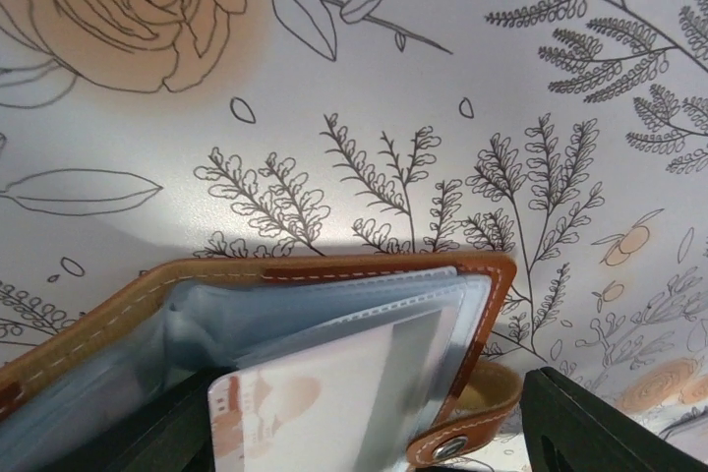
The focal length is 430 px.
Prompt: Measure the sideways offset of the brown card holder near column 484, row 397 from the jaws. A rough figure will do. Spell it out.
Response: Thirty-one millimetres right

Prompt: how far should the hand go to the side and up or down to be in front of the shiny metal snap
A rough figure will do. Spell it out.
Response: Twenty-one millimetres right, thirty-six millimetres down

